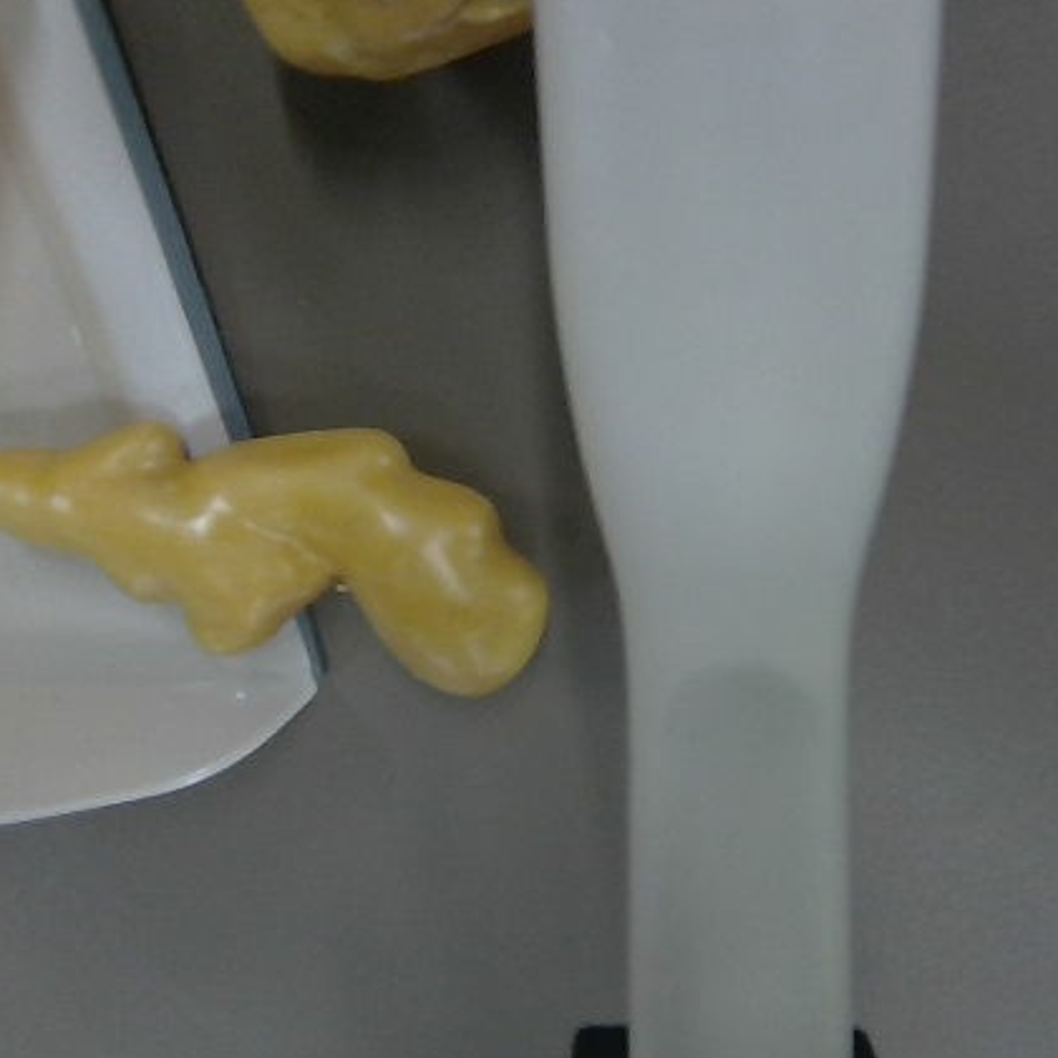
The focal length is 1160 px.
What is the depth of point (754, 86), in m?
0.117
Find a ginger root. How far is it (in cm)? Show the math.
Location: (243, 535)
Opposite edges: (238, 650), (276, 437)
Apparent size = √((276 - 238)² + (650 - 437)²) = 216 px
Physical size ≈ 5.1 cm
Distance = focal length · physical size / apparent size = 1160 · 5.1 / 216 = 27.4 cm
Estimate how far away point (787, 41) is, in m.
0.116
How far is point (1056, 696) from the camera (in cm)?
27.4
